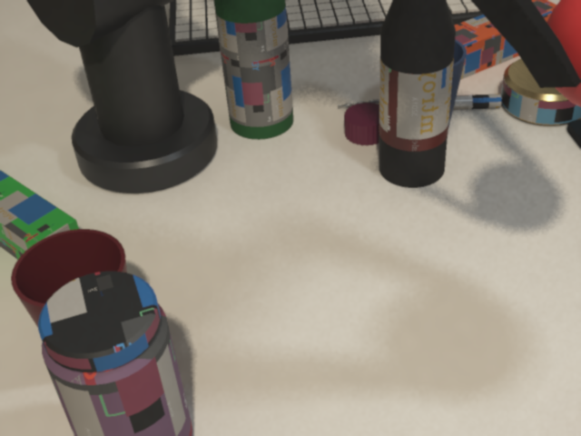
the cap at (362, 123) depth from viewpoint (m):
0.75
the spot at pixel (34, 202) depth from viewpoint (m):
0.66
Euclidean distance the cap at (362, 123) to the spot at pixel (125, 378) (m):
0.40
